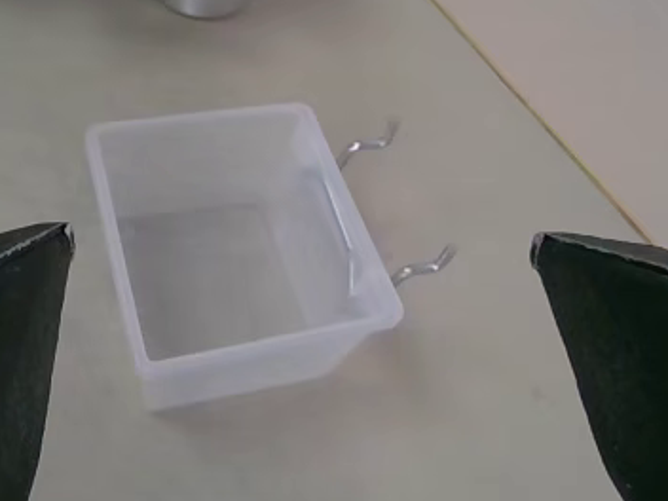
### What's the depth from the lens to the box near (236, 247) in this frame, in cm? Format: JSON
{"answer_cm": 25.9}

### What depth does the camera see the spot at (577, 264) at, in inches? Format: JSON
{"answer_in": 3.8}

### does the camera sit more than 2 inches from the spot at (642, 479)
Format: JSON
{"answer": true}

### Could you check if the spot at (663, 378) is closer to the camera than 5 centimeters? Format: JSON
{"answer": false}

